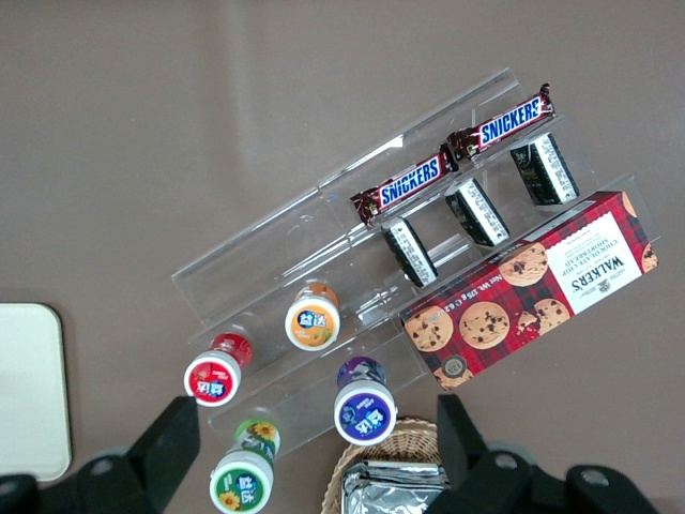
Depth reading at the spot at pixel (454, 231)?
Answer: Looks like 585 mm.
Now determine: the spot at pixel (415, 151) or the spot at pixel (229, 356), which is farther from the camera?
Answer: It's the spot at pixel (415, 151).
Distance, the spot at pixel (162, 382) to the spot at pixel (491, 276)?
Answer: Close to 478 mm.
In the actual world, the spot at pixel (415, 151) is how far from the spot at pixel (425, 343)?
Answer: Straight line: 264 mm.
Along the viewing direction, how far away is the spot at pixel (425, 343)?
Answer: Its depth is about 432 mm.
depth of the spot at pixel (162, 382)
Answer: Its depth is about 609 mm.
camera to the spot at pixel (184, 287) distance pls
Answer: Looks like 586 mm.
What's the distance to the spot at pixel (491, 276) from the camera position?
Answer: Depth: 415 mm.
